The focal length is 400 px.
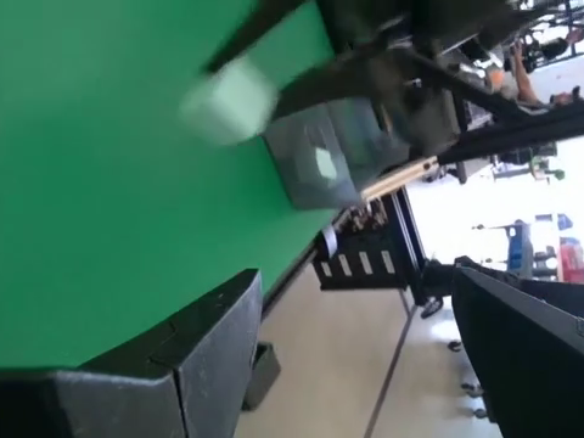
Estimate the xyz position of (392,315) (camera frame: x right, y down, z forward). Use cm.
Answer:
(67.9, 65.3, 261.6)

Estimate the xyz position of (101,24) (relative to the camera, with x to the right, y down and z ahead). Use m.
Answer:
(-0.132, -0.135, 0.282)

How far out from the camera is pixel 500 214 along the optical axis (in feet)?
14.71

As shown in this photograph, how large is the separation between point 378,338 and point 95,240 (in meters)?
2.37

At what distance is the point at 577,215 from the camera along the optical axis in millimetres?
4033

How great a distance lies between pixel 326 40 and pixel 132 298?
448 millimetres

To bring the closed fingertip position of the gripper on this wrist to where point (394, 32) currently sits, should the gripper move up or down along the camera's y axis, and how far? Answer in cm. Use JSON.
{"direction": "up", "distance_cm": 12.0}

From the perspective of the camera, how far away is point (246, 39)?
0.658ft

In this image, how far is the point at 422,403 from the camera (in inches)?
111.47

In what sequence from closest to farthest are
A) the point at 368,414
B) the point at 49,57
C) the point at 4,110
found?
the point at 4,110, the point at 49,57, the point at 368,414

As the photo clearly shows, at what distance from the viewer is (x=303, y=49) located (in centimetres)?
50.4

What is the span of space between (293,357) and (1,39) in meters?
1.67

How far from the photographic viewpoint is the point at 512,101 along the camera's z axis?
49.9 cm

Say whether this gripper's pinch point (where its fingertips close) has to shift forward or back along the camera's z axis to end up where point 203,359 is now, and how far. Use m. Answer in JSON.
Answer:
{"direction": "back", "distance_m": 0.039}

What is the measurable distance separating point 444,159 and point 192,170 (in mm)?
392

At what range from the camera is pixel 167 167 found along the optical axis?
311 millimetres

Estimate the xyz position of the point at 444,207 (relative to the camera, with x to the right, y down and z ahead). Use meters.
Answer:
(1.525, -0.116, 3.841)

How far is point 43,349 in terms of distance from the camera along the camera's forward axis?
8.79 inches

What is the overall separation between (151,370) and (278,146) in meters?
0.35

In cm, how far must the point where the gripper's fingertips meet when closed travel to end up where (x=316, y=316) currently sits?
188.0

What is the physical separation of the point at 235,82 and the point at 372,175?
0.36 m

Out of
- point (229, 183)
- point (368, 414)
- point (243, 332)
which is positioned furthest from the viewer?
point (368, 414)

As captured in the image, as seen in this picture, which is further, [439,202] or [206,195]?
[439,202]

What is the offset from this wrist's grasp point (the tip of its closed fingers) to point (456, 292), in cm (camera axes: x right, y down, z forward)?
(2.4, -0.2, -1.1)

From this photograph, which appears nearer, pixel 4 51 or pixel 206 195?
pixel 4 51

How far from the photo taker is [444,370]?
328.3cm
